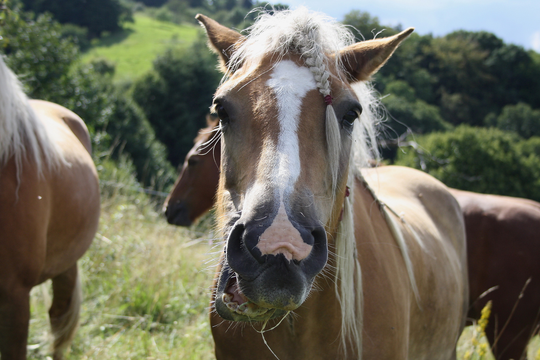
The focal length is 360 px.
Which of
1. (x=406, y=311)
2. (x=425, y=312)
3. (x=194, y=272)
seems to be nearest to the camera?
(x=406, y=311)

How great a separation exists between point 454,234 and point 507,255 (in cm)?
108

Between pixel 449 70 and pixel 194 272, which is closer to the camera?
pixel 194 272

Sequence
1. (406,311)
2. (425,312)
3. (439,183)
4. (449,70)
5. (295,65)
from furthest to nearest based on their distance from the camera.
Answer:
(449,70)
(439,183)
(425,312)
(406,311)
(295,65)

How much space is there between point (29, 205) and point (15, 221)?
0.41 feet

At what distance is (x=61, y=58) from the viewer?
973 cm

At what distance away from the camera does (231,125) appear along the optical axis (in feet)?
4.61

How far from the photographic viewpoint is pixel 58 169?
2584mm

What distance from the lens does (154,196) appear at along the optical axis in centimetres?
834

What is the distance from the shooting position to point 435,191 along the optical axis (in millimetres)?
3104

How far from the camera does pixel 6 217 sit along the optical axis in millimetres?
2083

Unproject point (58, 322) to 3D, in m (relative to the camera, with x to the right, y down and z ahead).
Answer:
(-1.82, 1.23, 3.12)

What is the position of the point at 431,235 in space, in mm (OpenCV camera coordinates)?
(1144, 394, 2494)

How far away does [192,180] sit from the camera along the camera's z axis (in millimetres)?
4282

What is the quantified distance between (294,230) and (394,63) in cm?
3375

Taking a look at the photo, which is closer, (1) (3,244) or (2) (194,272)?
(1) (3,244)

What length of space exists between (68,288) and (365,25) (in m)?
38.6

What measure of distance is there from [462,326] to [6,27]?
9.85 m

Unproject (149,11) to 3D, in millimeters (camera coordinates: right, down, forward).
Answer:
(-23499, -32957, 70600)

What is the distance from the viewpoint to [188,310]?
3.93m

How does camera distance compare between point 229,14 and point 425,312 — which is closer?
point 425,312

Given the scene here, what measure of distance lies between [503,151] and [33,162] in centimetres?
2126

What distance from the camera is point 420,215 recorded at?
102 inches
